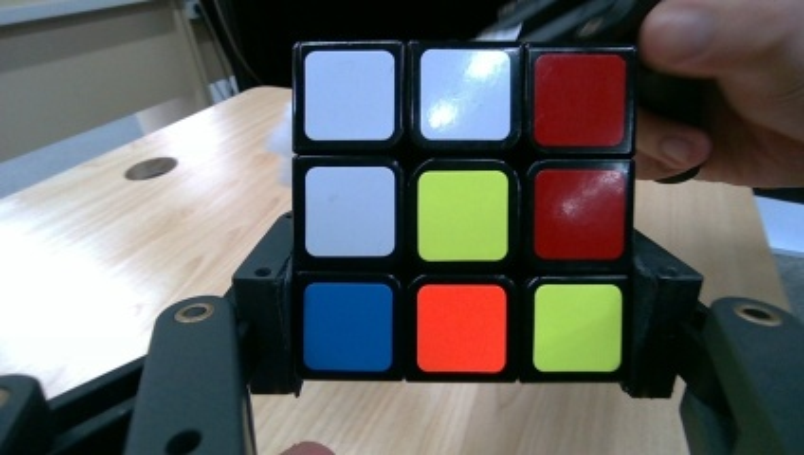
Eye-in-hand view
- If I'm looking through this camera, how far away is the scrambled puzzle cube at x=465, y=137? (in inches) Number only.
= 2.9
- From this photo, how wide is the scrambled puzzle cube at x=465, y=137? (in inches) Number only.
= 2.4
